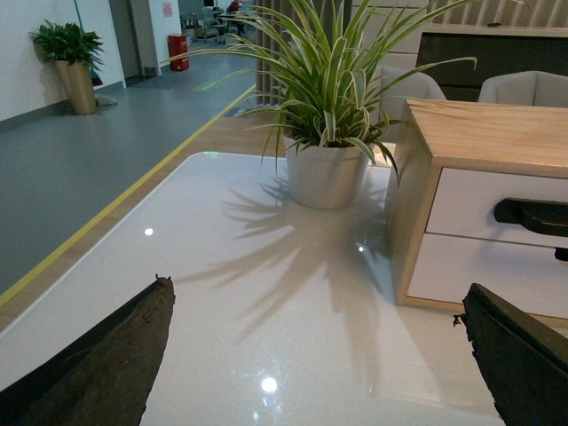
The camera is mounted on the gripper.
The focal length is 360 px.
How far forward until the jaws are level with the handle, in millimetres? The handle: 227 millimeters.
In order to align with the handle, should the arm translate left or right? right
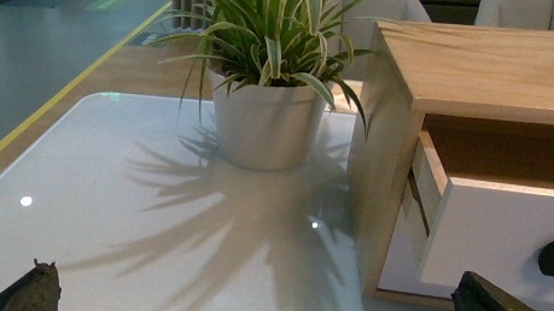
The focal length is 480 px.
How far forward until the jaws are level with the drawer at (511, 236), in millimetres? The drawer at (511, 236): 157 millimeters.
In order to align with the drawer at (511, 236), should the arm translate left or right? right
